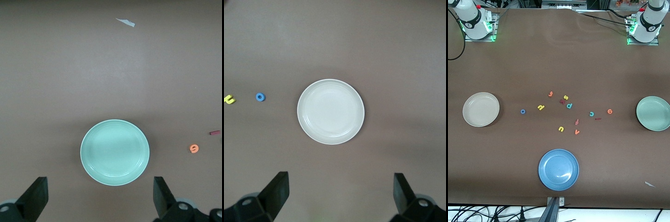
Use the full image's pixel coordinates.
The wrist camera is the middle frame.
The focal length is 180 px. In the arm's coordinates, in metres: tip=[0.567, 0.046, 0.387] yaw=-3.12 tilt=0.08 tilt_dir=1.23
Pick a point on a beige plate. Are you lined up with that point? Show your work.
Beige plate: at (331, 111)
Going straight down, the gripper lands at: (353, 107)
Gap right in the image ≈ -0.069 m
Gap up in the image ≈ -0.015 m
Image right, in the arm's axes = (cos(yaw), sin(yaw)) = (cos(-3.12), sin(-3.12)) = (-1.000, -0.022)
Image up, in the arm's axes = (-sin(yaw), cos(yaw)) = (0.022, -1.000)
Move = gap right · image right + gap up · image up = -0.069 · (-1.000, -0.022) + (-0.015) · (0.022, -1.000) = (0.069, 0.017) m
Goal = tip + move = (0.567, 0.046) + (0.069, 0.017) = (0.636, 0.063) m
Length of the move = √(0.069² + 0.017²) = 0.071 m
Lined up (within 0.02 m)? 0.071 ≥ 0.02, so no
